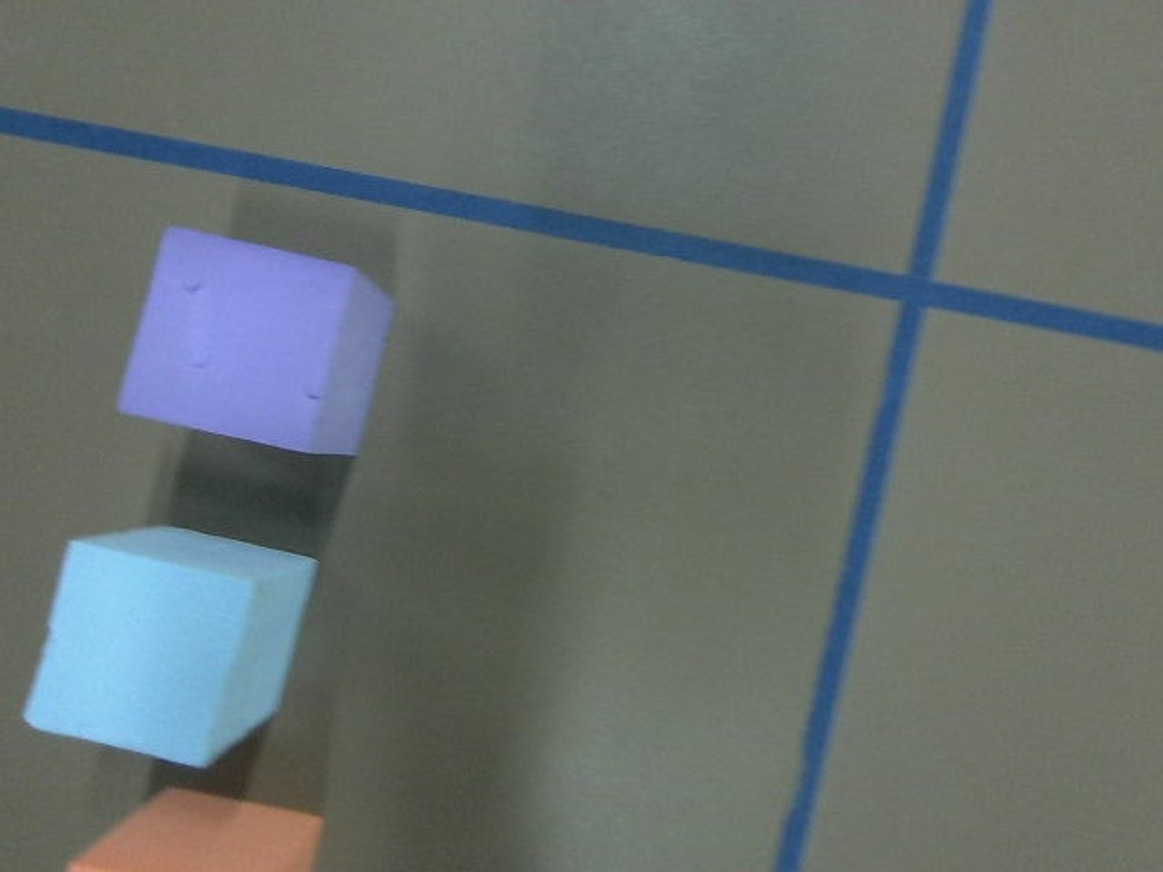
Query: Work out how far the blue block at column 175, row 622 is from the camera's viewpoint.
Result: About 253 mm
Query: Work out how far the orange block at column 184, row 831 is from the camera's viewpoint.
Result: About 287 mm
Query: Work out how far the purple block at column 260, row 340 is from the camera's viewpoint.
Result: About 260 mm
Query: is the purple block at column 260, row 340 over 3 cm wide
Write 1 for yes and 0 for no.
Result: 1
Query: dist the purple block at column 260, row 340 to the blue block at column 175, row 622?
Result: About 89 mm
